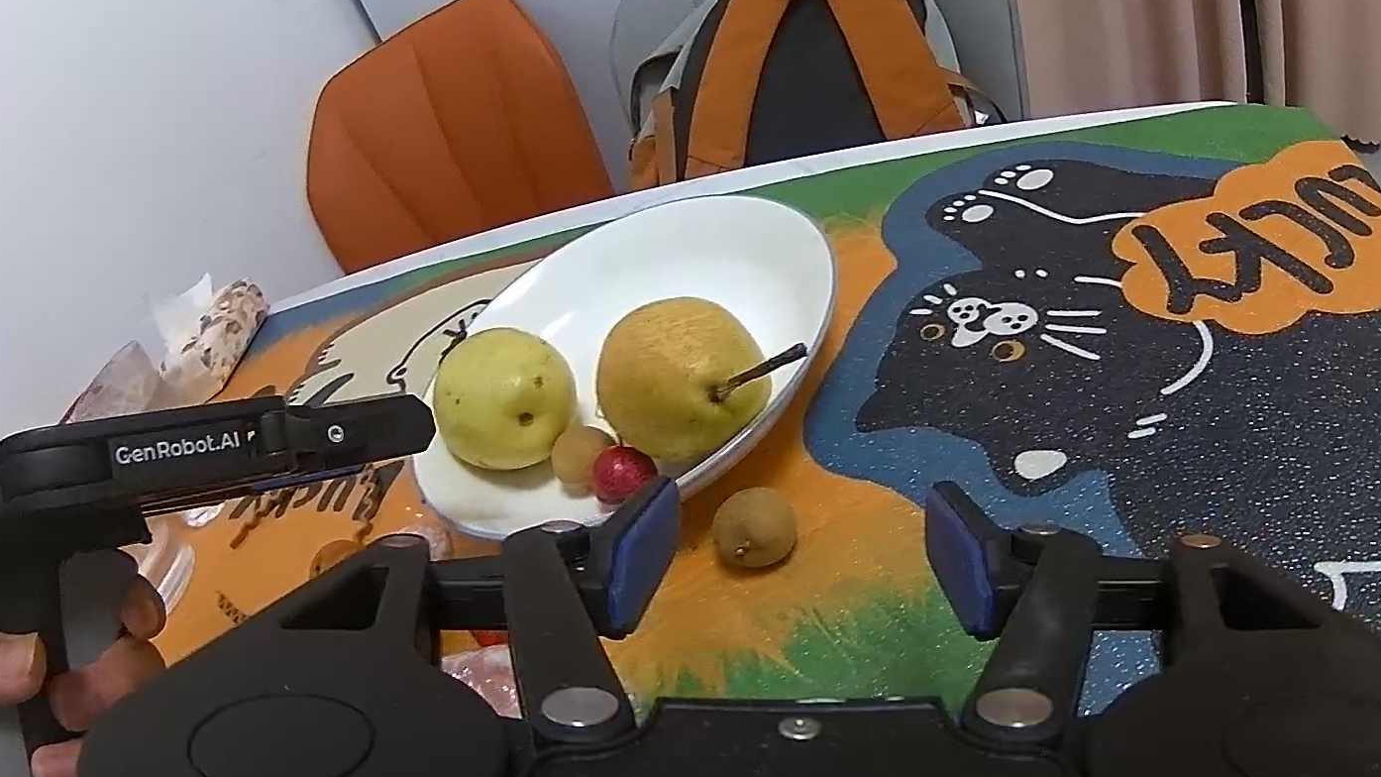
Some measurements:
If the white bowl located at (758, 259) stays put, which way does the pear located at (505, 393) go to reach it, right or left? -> right
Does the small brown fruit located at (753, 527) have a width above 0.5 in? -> yep
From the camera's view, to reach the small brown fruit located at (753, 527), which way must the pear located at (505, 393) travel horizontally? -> right
